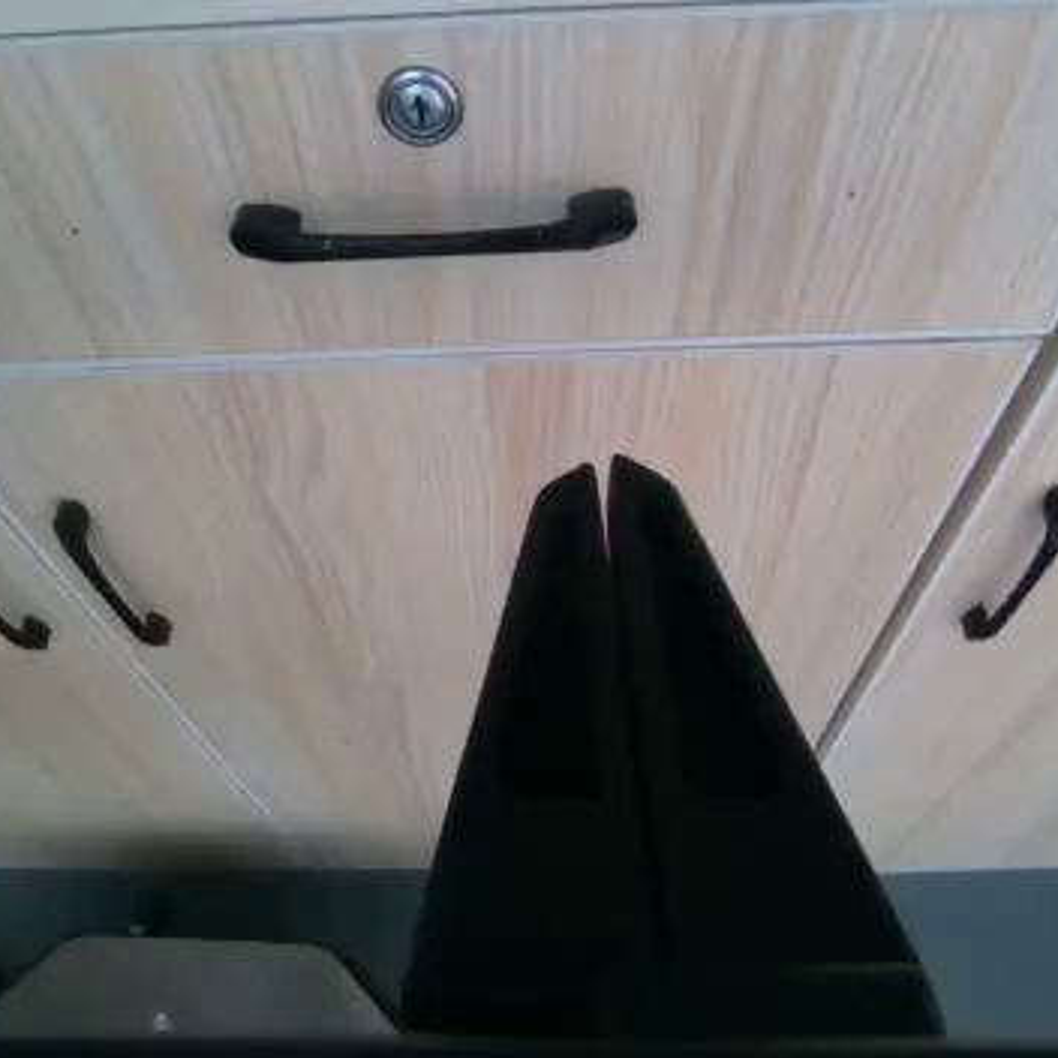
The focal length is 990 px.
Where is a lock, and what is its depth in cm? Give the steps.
Location: (425, 103)
Opposite edges: (377, 106), (461, 106)
Size in pixels = 461 - 377 = 84 px
Physical size ~ 2.5 cm
Depth = focal length * physical size / size in pixels = 990 * 2.5 / 84 = 29.5 cm
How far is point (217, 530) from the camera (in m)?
0.50
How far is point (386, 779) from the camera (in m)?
0.85
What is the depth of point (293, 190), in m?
0.32
